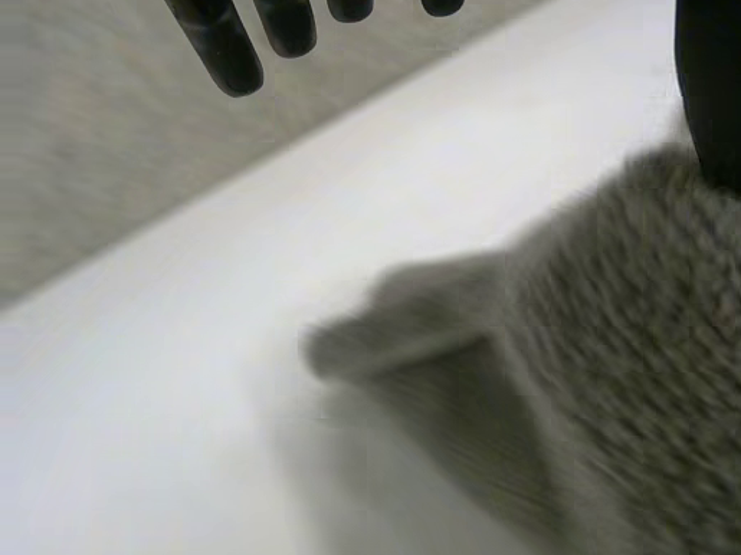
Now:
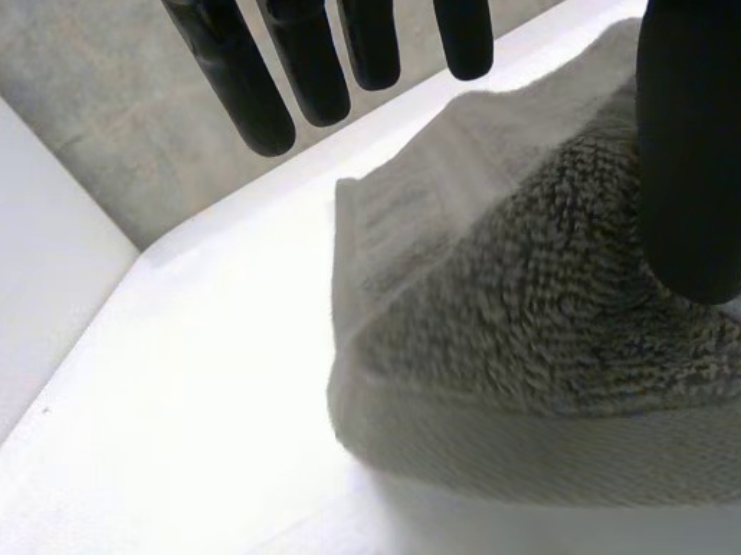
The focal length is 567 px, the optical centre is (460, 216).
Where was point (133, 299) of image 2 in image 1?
out of view
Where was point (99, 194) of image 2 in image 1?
out of view
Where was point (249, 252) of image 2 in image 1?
out of view
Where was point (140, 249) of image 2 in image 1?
out of view
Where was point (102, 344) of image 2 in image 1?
out of view
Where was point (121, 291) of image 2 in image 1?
out of view
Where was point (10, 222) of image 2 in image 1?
out of view
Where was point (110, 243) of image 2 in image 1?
out of view
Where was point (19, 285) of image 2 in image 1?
out of view
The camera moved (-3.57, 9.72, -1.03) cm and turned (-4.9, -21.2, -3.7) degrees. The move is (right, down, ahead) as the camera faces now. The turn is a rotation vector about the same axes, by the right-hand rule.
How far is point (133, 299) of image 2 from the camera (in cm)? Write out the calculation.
Same point in image 1: out of view, so can't triangulate
Depth by eye ≈ 49.9 cm
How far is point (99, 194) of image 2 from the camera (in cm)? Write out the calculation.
Same point in image 1: out of view, so can't triangulate
Depth by eye ≈ 63.5 cm
